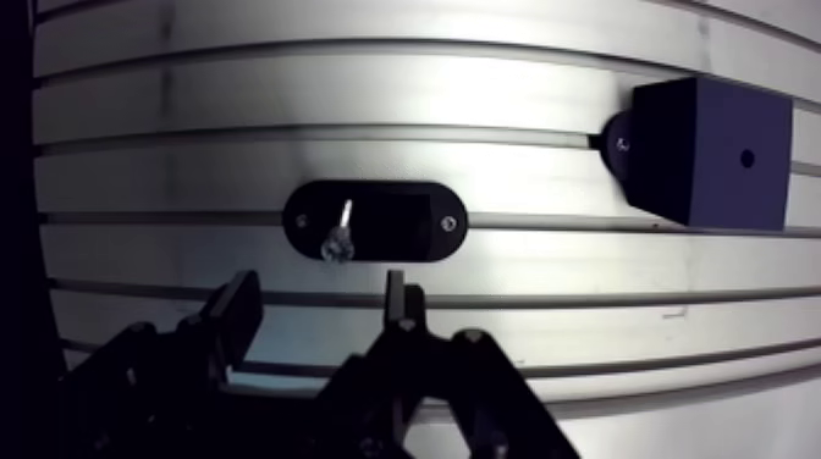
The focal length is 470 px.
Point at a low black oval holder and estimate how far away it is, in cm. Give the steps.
Position in the image: (408, 214)
Opposite edges: (282, 221), (468, 221)
Apparent span = 468 - 282 = 186 px
Actual span ≈ 10.5 cm
Distance = focal length * actual span / apparent span = 470 * 10.5 / 186 = 26.5 cm
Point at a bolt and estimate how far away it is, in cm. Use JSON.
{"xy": [448, 222], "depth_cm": 26.0}
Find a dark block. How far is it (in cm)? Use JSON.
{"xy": [711, 133], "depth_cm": 18.9}
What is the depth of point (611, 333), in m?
0.287
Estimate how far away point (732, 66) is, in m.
0.244
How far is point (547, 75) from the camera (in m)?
0.251
